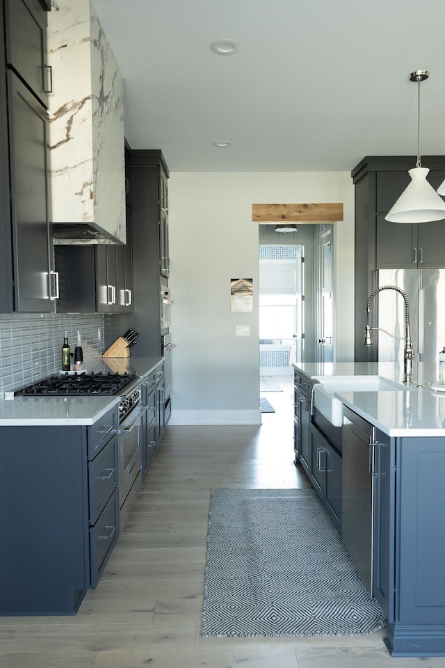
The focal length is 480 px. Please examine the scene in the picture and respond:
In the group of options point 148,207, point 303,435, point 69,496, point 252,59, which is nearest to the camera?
point 69,496

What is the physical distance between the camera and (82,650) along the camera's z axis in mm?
1905

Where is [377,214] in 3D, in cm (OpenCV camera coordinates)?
(163, -125, 507)

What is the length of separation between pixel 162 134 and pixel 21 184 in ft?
8.63

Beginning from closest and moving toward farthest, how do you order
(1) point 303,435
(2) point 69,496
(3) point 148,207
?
1. (2) point 69,496
2. (1) point 303,435
3. (3) point 148,207

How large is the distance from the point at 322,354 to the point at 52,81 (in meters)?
4.56

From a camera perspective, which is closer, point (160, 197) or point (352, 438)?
point (352, 438)

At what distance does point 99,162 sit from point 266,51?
131 cm

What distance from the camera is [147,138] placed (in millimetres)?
4504

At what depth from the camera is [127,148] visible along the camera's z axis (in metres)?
4.60

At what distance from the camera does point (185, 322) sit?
5703 mm

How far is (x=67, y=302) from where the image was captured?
336 cm

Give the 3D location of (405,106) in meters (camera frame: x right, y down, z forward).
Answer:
(1.45, -1.80, 3.82)

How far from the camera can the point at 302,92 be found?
3588 mm

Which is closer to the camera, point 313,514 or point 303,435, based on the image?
point 313,514

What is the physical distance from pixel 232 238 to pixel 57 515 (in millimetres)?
4128

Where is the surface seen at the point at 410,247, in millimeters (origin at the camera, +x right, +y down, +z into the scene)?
(1984, -913, 5090)

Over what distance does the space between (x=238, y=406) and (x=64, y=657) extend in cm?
397

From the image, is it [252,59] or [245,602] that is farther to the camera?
[252,59]

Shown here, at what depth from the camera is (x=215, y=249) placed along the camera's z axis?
5656 millimetres

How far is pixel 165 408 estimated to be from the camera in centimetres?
496

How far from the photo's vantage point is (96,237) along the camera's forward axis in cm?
301

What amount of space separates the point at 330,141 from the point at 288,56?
5.37 ft
